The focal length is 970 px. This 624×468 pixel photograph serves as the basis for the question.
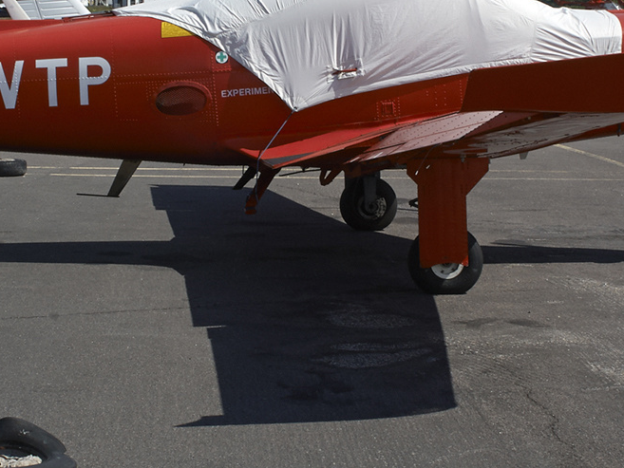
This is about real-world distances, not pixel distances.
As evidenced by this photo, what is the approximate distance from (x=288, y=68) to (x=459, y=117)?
165cm

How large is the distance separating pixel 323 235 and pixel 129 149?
2579 mm

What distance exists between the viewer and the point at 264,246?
10.3 m

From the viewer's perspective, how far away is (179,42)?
357 inches

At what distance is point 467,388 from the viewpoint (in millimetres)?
6570

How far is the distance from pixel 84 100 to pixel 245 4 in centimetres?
180

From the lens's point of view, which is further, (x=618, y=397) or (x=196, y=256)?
(x=196, y=256)

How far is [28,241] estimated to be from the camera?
33.1ft

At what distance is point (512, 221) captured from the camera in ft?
38.3

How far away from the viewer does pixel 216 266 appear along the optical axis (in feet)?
30.9

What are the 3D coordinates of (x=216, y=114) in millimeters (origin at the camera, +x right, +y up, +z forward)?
(-912, 1140, 9118)

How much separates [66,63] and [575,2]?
53.3m

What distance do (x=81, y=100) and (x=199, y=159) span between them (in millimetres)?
1298

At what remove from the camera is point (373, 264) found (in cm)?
968

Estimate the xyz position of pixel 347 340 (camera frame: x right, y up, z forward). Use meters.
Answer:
(0.25, -0.79, 7.44)

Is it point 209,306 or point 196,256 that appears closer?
point 209,306

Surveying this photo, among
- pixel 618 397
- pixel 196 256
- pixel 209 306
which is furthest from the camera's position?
pixel 196 256

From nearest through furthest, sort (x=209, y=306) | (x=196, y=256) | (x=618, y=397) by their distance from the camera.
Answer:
(x=618, y=397), (x=209, y=306), (x=196, y=256)

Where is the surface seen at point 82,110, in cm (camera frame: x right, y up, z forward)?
(-220, 118, 903)

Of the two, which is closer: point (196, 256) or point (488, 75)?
point (488, 75)

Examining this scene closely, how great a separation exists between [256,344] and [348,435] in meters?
1.67

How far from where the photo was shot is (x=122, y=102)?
9.07 m

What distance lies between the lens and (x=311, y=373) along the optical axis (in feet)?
22.1
